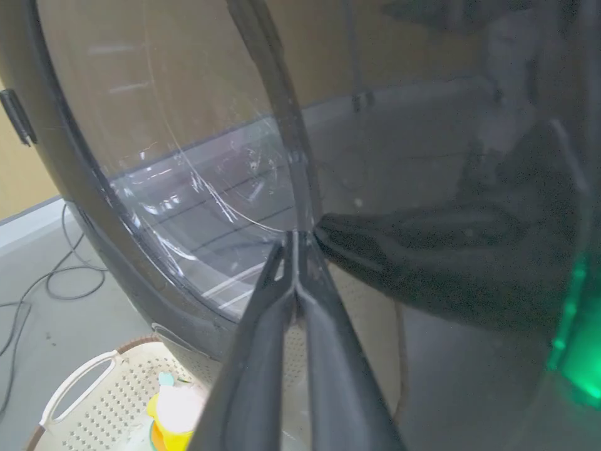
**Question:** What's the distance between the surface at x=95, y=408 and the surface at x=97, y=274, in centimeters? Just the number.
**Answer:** 43.5

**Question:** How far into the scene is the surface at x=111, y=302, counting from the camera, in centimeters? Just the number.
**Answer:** 69.2

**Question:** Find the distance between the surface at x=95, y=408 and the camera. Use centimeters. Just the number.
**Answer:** 41.7

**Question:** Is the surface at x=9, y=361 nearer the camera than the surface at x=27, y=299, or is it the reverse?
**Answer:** surface at x=9, y=361

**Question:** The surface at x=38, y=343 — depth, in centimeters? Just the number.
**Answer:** 60.7

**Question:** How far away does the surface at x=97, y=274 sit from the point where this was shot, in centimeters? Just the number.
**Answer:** 76.2

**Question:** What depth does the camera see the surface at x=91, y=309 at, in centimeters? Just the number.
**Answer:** 67.5

